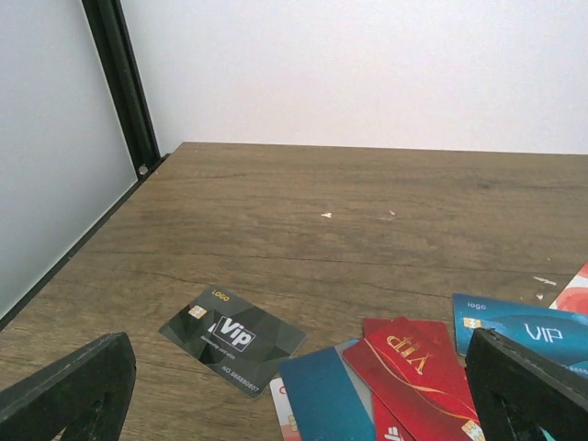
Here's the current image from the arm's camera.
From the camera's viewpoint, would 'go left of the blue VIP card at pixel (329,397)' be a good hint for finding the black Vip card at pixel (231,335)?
yes

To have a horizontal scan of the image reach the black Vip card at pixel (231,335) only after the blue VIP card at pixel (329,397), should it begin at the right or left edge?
right

